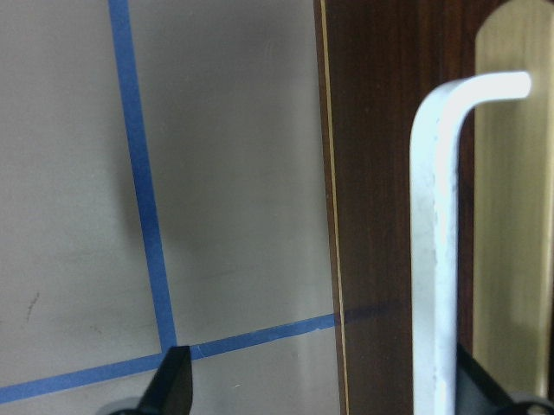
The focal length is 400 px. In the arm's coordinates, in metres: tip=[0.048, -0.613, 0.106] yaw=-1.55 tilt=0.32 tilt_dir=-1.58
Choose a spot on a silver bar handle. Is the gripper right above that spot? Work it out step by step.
Silver bar handle: pixel (437, 242)
Where the gripper would land: (245, 276)
Error right in the picture: about 0.022 m
Error up in the picture: about 0.053 m
Picture right, in the arm's axes = (cos(yaw), sin(yaw)) = (cos(-1.55), sin(-1.55)) = (0.021, -1.000)
Picture up, in the arm's axes = (-sin(yaw), cos(yaw)) = (1.000, 0.021)
Move = error right * picture right + error up * picture up = 0.022 * (0.021, -1.000) + 0.053 * (1.000, 0.021) = (0.053, -0.021) m
Target = tip + move = (0.048, -0.613) + (0.053, -0.021) = (0.101, -0.634) m
Distance to move = sqrt(0.053^2 + (-0.021)^2) = 0.057 m
Lined up (within 0.02 m)? 0.057 >= 0.02, so no
